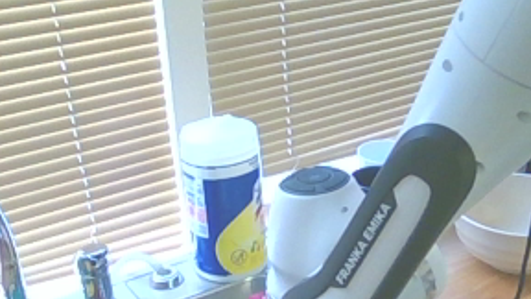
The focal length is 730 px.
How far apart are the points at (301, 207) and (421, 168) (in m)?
0.183
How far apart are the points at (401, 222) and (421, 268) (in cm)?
13.4
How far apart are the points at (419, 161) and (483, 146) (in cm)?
4.4
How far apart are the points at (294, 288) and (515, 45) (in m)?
0.262
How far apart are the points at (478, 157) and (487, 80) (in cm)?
5.3
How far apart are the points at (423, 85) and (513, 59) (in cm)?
7.5
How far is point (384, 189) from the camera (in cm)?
52.3
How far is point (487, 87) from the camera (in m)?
0.488
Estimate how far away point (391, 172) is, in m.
0.518
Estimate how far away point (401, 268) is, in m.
0.533
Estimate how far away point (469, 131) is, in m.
0.496
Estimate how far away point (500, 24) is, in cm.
46.9
